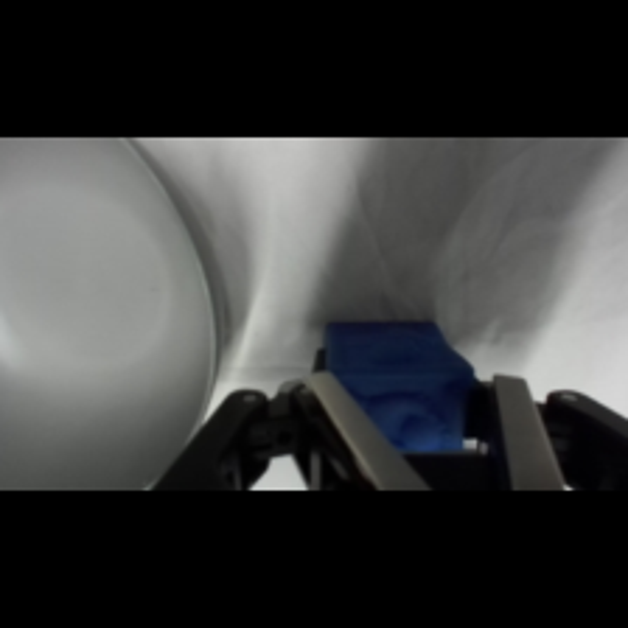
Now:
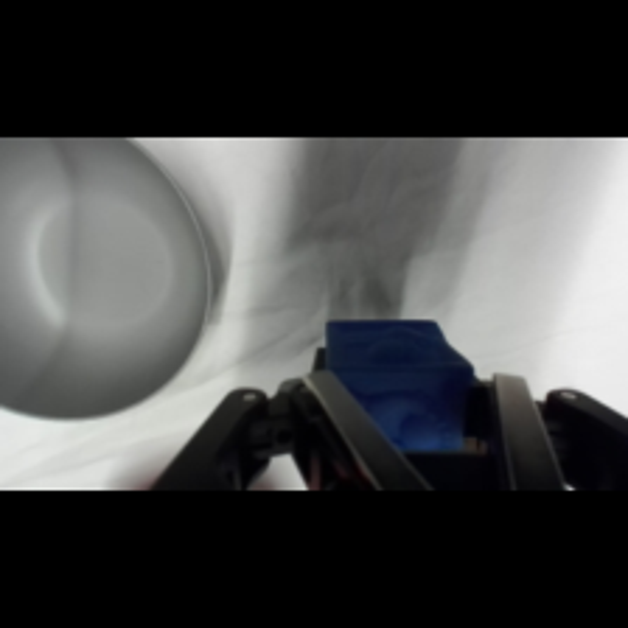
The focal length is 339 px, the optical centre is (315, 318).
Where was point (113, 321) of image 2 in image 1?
[83, 359]
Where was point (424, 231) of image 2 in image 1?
[542, 297]
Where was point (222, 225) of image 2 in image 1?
[247, 250]
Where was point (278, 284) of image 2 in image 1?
[315, 342]
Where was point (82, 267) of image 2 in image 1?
[46, 283]
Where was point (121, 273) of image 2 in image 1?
[99, 298]
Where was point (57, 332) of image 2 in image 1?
[5, 366]
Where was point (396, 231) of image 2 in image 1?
[500, 291]
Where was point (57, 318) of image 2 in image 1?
[7, 346]
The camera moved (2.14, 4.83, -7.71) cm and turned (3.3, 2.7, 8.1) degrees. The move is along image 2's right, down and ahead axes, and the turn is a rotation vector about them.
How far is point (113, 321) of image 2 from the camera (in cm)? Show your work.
Same point in image 1: (83, 359)
Lens distortion: small
Without the rotation = (83, 359) rotated by (-3.3, -2.7, -8.1) degrees = (66, 416)
Disparity in y = 416 - 321 = 95 px
Pixels from centre = 416 - 318 = 98 px
Depth = (focal length * move down - pixels from centre * move ahead) / disparity = (339 * 4.83 - 98 * (-7.71)) / 95 = (1637.37 - (-755.58)) / 95 = 2392.95 / 95 = 25.2 cm
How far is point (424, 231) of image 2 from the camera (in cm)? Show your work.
Same point in image 1: (542, 297)
Lens distortion: small
Without the rotation = (542, 297) rotated by (-3.3, -2.7, -8.1) degrees = (515, 287)
Disparity in x = 515 - 424 = 91 px
Pixels from centre = 515 - 315 = 200 px
Depth = (focal length * move right - pixels from centre * move ahead) / disparity = (339 * 2.14 - 200 * (-7.71)) / 91 = (725.46 - (-1542)) / 91 = 2267.46 / 91 = 24.9 cm
